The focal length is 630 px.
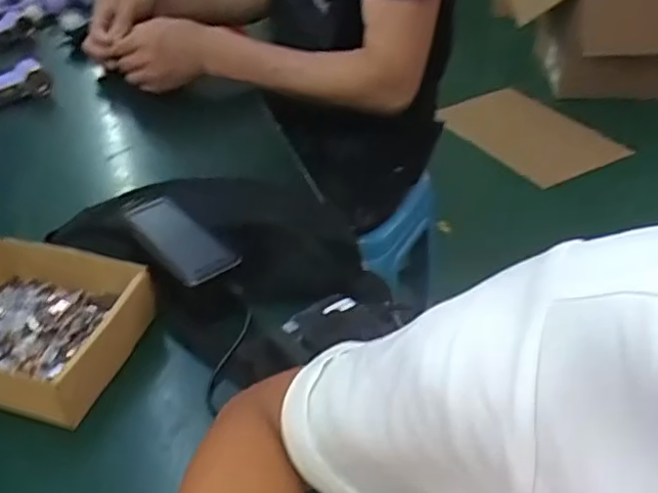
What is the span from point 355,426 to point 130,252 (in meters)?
0.303

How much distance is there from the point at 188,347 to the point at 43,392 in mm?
119

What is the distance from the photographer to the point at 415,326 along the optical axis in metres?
0.299

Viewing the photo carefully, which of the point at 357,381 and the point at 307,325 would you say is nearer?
the point at 357,381

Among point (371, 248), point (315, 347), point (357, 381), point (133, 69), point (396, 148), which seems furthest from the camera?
point (371, 248)

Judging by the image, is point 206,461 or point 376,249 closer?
point 206,461

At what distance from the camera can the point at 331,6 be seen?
1.005 metres

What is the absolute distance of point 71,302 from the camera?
21.07 inches

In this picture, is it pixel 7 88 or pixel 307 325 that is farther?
pixel 7 88

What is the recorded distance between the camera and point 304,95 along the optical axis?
0.902 meters

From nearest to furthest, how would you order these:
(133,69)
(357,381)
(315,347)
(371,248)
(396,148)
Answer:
(357,381) < (315,347) < (133,69) < (396,148) < (371,248)

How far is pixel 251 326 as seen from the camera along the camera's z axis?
53.3cm

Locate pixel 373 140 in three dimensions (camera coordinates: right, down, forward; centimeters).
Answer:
(6.6, -16.3, 101.3)

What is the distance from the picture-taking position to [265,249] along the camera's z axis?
537 mm

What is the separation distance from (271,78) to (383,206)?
335 mm

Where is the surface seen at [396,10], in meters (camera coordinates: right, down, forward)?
(0.084, -0.302, 0.853)

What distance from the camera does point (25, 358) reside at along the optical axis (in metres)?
0.486

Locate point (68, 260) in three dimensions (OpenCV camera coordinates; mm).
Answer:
(-228, 12, 536)

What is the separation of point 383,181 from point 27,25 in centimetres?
63.7

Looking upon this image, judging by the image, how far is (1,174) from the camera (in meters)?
0.834

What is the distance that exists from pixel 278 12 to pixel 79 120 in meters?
0.407

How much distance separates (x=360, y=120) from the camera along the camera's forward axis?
3.186 ft

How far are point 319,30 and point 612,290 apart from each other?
0.965 meters
